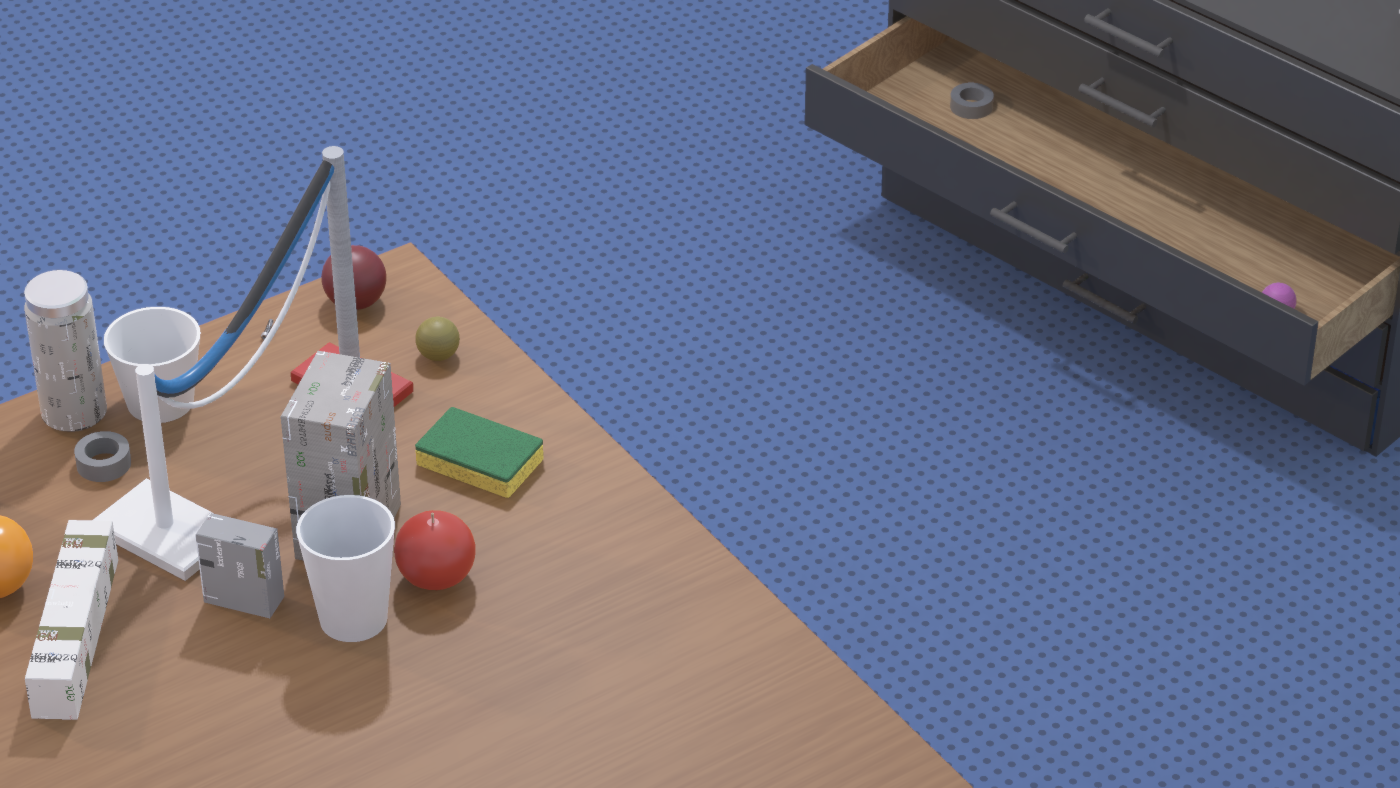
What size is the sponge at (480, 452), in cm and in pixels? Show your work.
Real span ≈ 10.7 cm
Edge pixels: (426, 433), (532, 471)
Span in the image = √((532 − 426)² + (471 − 433)²) = 113 px
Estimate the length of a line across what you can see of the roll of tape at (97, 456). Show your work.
Real span ≈ 4.8 cm
Edge pixels: (76, 460), (129, 452)
Span in the image = √((129 − 76)² + (460 − 452)²) = 54 px
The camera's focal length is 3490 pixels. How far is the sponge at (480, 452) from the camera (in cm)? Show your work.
Depth = focal length × real span ÷ span in the image = 3490 × 10.7 ÷ 113 = 330.5 cm
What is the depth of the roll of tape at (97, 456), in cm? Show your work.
Depth = focal length × real span ÷ span in the image = 3490 × 4.8 ÷ 54 = 310.2 cm
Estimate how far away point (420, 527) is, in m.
3.08
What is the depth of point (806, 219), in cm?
465.8
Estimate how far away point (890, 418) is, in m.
4.34
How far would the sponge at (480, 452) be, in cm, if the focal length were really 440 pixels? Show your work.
Depth = focal length × real span ÷ span in the image = 440 × 10.7 ÷ 113 = 41.7 cm
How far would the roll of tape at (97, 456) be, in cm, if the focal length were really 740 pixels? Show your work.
Depth = focal length × real span ÷ span in the image = 740 × 4.8 ÷ 54 = 65.8 cm
